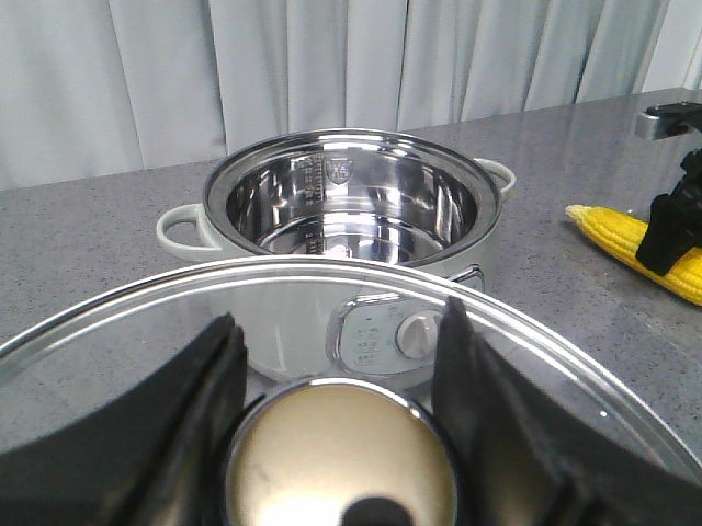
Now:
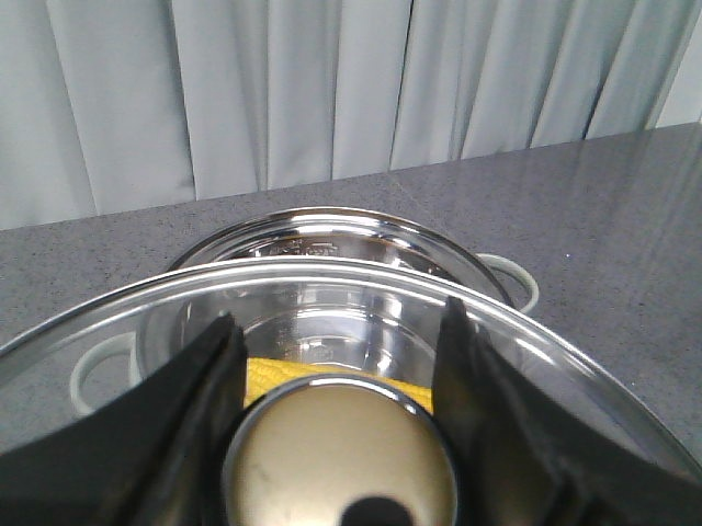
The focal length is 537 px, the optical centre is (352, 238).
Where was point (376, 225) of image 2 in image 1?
[384, 141]
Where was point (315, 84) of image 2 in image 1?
[328, 51]
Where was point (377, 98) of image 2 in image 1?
[383, 63]
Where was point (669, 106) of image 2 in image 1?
[652, 74]
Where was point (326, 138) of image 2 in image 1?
[339, 101]
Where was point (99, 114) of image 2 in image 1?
[147, 76]
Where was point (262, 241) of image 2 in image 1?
[291, 154]
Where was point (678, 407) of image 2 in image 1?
[644, 290]
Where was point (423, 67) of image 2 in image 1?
[423, 35]
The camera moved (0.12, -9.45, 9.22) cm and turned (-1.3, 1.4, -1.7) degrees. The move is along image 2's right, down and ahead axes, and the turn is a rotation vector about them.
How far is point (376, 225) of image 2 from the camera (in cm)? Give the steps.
Same point in image 1: (384, 141)
Lens distortion: small
Corrected for the turn = (384, 141) rotated by (1.3, -1.4, 1.7) degrees = (374, 129)
Shift in y = 129 - 225 = -96 px
Pixels from centre = 129 - 238 = -109 px
Depth = (focal length * move down - pixels from centre * move ahead) / shift = (537 * (-9.45) - (-109) * 9.22) / (-96) = (-5074.65 - (-1004.98)) / (-96) = -4069.67 / (-96) = 42.4 cm
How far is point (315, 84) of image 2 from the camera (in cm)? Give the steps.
Same point in image 1: (328, 51)
Lens distortion: small
Corrected for the turn = (328, 51) rotated by (1.3, -1.4, 1.7) degrees = (320, 36)
Shift in y = 36 - 84 = -48 px
Pixels from centre = 36 - 238 = -202 px
Depth = (focal length * move down - pixels from centre * move ahead) / shift = (537 * (-9.45) - (-202) * 9.22) / (-48) = (-5074.65 - (-1862.44)) / (-48) = -3212.21 / (-48) = 66.9 cm
